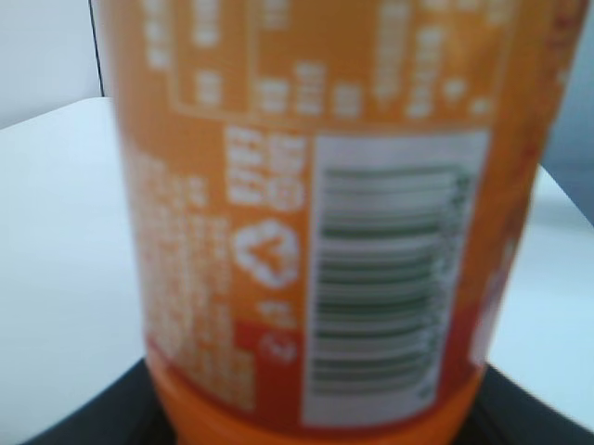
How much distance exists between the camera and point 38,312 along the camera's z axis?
0.24 meters

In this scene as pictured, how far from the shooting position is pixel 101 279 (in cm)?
26.4

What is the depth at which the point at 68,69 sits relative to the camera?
0.57m

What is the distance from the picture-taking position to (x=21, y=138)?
41.7 centimetres

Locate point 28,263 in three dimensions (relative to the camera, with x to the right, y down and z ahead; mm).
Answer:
(-159, 32, 269)

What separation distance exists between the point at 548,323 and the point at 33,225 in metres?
0.31

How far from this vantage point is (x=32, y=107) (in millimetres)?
540

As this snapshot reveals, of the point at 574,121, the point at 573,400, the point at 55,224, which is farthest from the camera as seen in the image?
the point at 574,121

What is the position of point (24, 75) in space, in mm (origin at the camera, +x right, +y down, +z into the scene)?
(-312, -152, 521)

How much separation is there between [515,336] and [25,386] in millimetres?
224

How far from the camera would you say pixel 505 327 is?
228 mm

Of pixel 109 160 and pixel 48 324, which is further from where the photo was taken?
pixel 109 160

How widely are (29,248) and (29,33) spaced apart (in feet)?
1.14

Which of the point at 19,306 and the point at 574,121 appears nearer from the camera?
the point at 19,306

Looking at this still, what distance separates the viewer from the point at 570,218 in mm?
335

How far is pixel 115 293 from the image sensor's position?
25.5 centimetres

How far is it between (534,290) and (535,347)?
0.05 metres

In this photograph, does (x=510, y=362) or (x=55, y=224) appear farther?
(x=55, y=224)

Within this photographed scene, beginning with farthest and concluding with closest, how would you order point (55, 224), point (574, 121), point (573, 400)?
1. point (574, 121)
2. point (55, 224)
3. point (573, 400)

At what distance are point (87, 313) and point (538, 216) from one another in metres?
0.30

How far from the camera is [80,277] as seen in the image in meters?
0.26

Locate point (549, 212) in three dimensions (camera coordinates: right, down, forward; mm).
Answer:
(185, 2, 340)

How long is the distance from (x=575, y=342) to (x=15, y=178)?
38.5 centimetres
